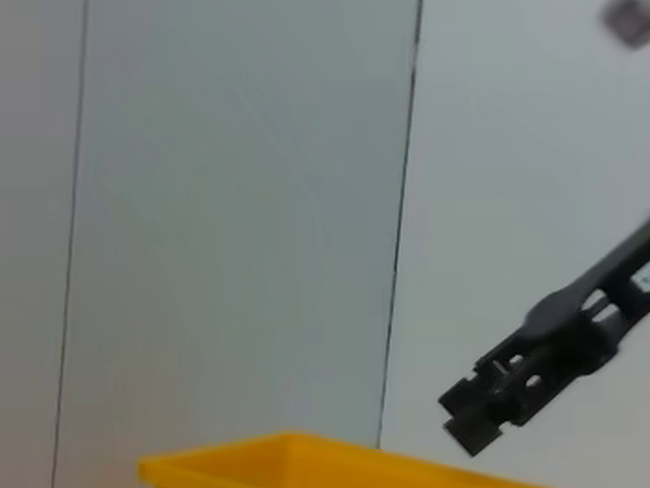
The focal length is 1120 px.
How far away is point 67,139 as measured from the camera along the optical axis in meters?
0.547

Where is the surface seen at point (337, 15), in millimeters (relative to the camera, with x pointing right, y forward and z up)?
(8, 798, 159)

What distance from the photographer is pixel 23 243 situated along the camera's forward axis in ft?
1.715

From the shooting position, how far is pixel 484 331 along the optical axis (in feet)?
2.925

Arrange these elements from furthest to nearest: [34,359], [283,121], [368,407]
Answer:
1. [368,407]
2. [283,121]
3. [34,359]

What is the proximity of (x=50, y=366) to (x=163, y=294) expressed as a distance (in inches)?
3.90

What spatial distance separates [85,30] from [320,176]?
273mm

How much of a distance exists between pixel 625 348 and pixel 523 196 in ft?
0.444

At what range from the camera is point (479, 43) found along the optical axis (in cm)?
90.3

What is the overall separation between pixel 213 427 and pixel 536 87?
1.244 ft

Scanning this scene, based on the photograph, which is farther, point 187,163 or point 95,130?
point 187,163

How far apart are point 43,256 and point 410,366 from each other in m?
0.441

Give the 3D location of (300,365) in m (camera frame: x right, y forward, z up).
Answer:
(-0.017, 0.786, -0.085)

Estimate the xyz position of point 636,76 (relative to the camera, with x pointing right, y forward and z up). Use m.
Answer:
(0.223, 0.854, 0.120)

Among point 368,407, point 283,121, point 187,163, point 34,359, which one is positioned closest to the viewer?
point 34,359

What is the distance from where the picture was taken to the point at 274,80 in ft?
2.380

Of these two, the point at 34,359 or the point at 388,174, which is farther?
the point at 388,174

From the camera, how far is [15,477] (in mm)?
529

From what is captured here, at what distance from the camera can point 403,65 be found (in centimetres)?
90.8

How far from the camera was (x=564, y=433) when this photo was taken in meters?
0.862

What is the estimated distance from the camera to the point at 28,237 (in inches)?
20.67

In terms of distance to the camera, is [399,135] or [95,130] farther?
[399,135]

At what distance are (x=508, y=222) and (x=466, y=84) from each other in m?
0.114
